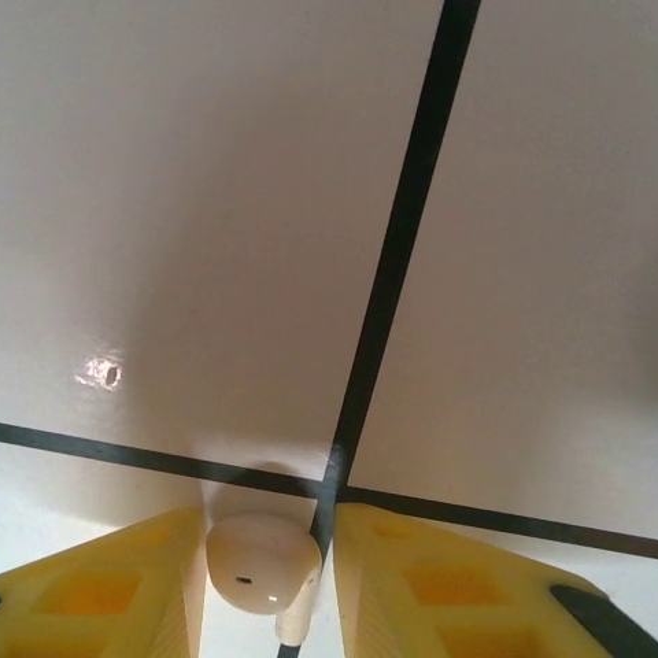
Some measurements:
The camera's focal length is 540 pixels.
What's the camera's distance to the white earbud seen at (263, 561)? (Unit: inches) Just the number.
3.4
For a two-finger grasp, how wide is the white earbud seen at (263, 561)? (Unit: inches) Just the number.
0.6
